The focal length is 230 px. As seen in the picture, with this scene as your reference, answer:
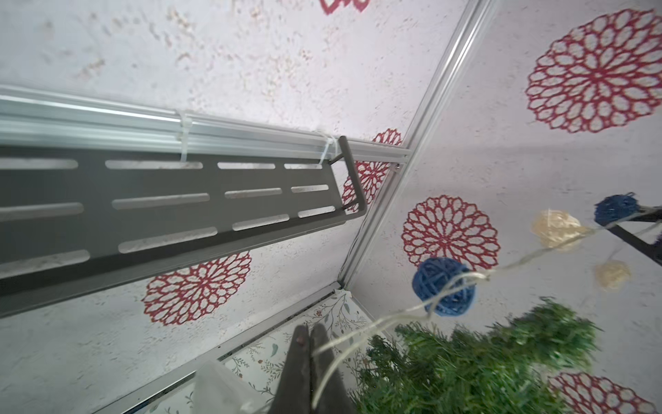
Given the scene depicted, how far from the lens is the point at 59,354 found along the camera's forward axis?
276mm

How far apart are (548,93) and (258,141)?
51.9 centimetres

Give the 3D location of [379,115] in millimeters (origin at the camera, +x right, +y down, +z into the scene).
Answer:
(111, -145, 399)

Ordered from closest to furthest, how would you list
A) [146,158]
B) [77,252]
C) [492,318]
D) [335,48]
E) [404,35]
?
1. [77,252]
2. [146,158]
3. [335,48]
4. [404,35]
5. [492,318]

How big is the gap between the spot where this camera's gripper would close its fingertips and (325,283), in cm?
56.7

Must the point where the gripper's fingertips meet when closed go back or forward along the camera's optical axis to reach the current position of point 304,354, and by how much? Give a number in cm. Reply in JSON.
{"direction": "back", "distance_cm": 1.9}

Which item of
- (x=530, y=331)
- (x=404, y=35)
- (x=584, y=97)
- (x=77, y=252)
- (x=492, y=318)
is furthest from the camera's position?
(x=492, y=318)

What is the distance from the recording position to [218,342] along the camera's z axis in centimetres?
46.1

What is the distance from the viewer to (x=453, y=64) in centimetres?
46.3

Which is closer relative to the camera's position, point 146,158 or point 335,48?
point 146,158

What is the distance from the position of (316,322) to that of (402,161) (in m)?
0.42

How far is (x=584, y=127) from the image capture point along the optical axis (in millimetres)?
387

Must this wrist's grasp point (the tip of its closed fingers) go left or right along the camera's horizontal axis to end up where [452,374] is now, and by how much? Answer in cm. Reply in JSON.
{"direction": "right", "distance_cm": 15.9}

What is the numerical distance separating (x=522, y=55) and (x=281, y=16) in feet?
1.55

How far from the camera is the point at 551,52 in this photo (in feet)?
1.32

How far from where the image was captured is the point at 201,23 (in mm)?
193

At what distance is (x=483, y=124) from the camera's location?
0.48 meters

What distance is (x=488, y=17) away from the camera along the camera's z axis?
1.459 ft

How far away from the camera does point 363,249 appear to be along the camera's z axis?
649 mm

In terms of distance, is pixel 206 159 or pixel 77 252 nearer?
pixel 77 252

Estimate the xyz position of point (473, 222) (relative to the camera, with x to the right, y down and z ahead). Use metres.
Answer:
(0.354, 0.036, 0.515)

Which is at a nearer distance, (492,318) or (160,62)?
(160,62)

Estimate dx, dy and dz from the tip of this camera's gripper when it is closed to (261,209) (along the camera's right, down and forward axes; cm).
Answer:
(-5.5, -4.6, 14.3)

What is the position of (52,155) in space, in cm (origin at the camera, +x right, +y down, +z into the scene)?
(-17.5, -3.1, 15.4)

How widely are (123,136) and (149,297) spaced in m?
0.23

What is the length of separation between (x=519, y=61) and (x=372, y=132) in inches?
12.24

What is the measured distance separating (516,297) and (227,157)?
0.60 meters
